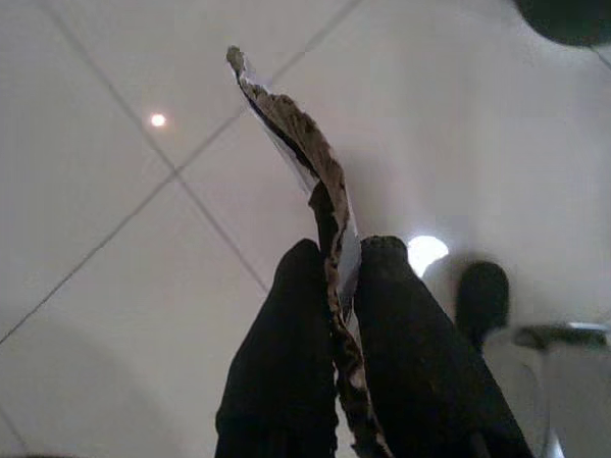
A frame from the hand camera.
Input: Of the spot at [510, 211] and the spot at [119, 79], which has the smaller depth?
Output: the spot at [510, 211]
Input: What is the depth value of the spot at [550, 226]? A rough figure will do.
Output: 56 centimeters
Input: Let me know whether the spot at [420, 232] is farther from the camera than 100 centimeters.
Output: no
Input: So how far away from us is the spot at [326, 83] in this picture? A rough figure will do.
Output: 60 centimeters
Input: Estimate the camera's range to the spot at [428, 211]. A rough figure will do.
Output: 59 centimeters
